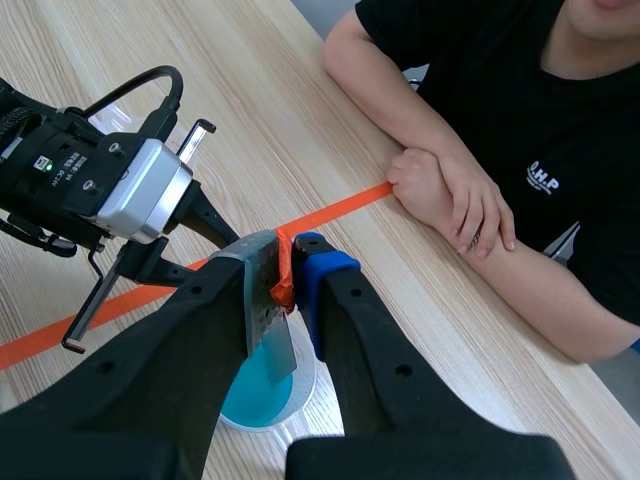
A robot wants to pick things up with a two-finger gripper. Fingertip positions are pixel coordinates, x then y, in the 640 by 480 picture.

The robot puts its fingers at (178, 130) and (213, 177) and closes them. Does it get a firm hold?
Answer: Yes

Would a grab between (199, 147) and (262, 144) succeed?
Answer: No

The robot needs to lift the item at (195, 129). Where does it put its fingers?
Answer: [[182, 139], [216, 166]]

